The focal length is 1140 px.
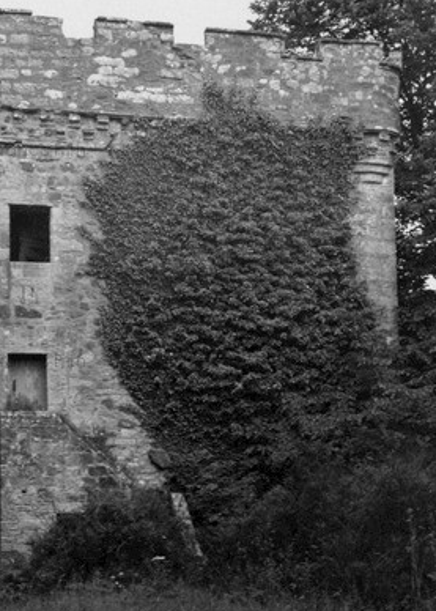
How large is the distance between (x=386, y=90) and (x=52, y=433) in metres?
8.25

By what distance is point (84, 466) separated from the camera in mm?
16049

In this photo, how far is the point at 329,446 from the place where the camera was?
54.1 ft

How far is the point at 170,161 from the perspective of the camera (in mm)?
18131

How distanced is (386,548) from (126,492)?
5828mm

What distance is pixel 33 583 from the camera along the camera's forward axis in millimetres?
12113

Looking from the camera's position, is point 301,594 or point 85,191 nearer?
point 301,594

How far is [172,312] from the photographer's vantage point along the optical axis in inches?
682

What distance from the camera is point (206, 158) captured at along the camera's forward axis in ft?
59.9

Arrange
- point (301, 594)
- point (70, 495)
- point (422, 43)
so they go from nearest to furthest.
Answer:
point (301, 594)
point (70, 495)
point (422, 43)

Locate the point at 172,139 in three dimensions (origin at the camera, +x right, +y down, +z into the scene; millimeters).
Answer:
(-726, -2626, 18196)

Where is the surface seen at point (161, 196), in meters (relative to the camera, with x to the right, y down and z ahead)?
(-0.89, -1.71, 17.94)

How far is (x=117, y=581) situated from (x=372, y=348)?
7.26 metres

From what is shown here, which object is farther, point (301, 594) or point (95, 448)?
point (95, 448)

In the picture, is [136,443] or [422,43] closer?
[136,443]

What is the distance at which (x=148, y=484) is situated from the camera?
669 inches

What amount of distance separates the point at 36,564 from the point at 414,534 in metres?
4.25

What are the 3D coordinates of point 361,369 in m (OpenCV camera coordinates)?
(2.24, 1.00, 17.92)

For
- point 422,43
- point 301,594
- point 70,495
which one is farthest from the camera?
point 422,43

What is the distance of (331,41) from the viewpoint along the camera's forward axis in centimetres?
1918

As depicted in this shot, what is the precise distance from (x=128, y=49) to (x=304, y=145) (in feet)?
10.6

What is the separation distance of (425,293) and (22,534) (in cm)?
849

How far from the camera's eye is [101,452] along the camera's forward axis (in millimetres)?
16549
